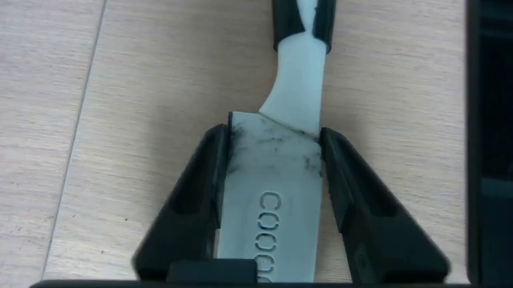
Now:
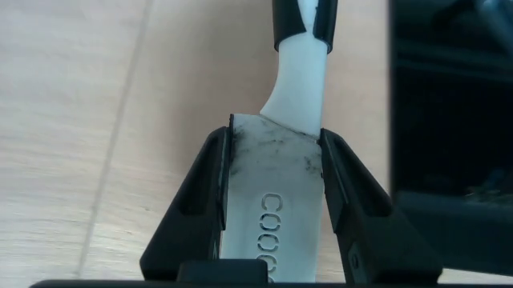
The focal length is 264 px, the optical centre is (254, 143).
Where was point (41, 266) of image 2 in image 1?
out of view
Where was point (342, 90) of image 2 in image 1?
[405, 42]
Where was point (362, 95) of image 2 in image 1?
[435, 50]
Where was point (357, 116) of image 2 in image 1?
[428, 82]
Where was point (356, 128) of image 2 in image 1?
[426, 100]
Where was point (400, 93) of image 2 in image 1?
[493, 45]
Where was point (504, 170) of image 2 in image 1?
out of view
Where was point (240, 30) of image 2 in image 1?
out of view
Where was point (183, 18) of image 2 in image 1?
out of view
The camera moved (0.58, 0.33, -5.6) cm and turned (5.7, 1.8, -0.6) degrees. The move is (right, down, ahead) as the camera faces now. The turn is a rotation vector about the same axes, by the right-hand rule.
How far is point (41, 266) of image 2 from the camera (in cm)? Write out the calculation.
In image 1: out of view, so can't triangulate
Estimated depth: about 15.0 cm
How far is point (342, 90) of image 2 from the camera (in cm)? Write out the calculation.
In image 1: (405, 42)
Lens distortion: small
Corrected for the turn = (405, 42) rotated by (-5.7, -1.8, 0.6) degrees = (391, 74)
Parallax in x = 391 - 342 = 49 px
Pixels from centre = 391 - 254 = 137 px
Depth = (focal length * move right - pixels from centre * move ahead) / parallax = (264 * 0.58 - 137 * (-5.6)) / 49 = (153.12 - (-767.2)) / 49 = 920.32 / 49 = 18.8 cm
